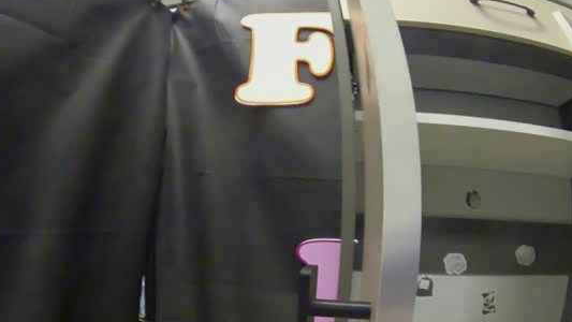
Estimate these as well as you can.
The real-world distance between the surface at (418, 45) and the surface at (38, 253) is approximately 63 centimeters.
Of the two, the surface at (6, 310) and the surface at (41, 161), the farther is the surface at (41, 161).
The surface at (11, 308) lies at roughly 30 centimeters from the camera.
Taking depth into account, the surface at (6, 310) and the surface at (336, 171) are 60 centimeters apart.
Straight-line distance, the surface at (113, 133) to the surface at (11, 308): 37 centimeters.
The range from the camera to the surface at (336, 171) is 64 centimeters.
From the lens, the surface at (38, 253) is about 36 centimeters away.
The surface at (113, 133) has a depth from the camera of 55 centimeters.
